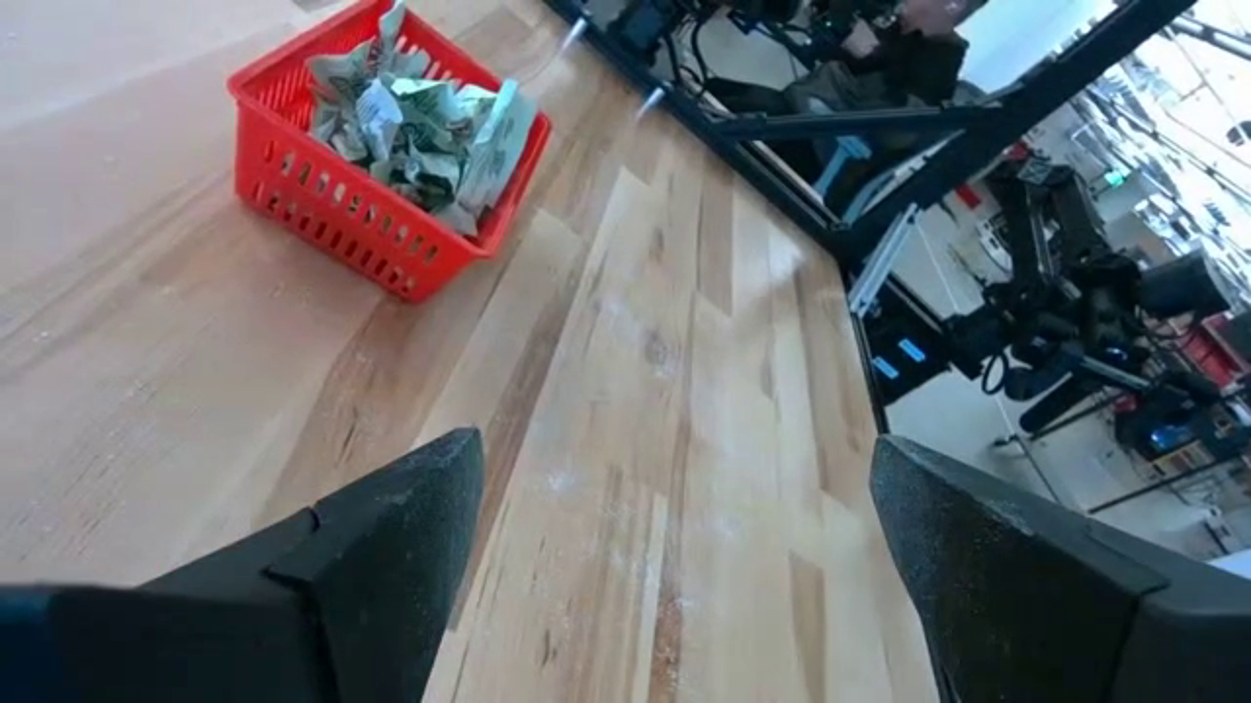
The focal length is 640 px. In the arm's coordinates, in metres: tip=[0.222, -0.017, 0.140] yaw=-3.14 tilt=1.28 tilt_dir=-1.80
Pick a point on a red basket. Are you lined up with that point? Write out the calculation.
Red basket: at (305, 188)
Where the gripper would land if lowered vertically: below the image
Offset right in the image ≈ -0.095 m
Offset up in the image ≈ 0.163 m
Image right, in the arm's axes = (cos(yaw), sin(yaw)) = (cos(-3.14), sin(-3.14)) = (-1.000, -0.002)
Image up, in the arm's axes = (-sin(yaw), cos(yaw)) = (0.002, -1.000)
Move = offset right * image right + offset up * image up = -0.095 * (-1.000, -0.002) + 0.163 * (0.002, -1.000) = (0.095, -0.163) m
Target = tip + move = (0.222, -0.017) + (0.095, -0.163) = (0.317, -0.180) m
Distance to move = sqrt(0.095^2 + (-0.163)^2) = 0.189 m
Lined up (within 0.02 m)? 0.189 >= 0.02, so no
